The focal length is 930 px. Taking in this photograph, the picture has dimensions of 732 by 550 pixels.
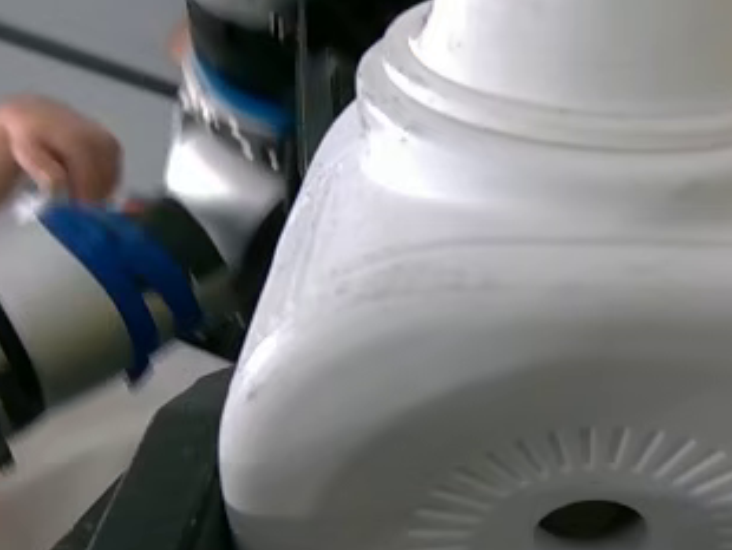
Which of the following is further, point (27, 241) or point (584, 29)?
point (27, 241)

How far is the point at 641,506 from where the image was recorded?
0.218 ft

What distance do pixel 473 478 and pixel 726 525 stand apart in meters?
0.020

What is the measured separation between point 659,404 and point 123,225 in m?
0.308

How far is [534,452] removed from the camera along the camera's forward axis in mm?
64

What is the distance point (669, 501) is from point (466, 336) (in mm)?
21

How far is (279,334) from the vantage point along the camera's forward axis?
6.3 cm

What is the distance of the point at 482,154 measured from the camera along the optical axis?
0.061 m

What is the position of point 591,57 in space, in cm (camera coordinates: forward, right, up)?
(5.9, 1.5, 1.4)

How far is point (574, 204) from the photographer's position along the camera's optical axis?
60 mm

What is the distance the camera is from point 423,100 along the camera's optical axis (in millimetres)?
65

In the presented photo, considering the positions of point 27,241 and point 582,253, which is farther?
point 27,241

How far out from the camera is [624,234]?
0.194 feet

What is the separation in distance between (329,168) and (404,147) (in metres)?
0.015

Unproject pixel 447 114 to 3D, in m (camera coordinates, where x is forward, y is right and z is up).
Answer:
(0.063, 0.006, 0.011)

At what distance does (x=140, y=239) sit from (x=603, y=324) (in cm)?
30.0

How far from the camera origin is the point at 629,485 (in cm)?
6.5

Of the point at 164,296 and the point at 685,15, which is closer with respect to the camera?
the point at 685,15

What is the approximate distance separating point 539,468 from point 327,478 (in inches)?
0.58

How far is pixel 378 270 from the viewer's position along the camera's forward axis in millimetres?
62

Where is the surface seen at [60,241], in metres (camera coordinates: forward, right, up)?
(0.334, -0.104, 0.011)
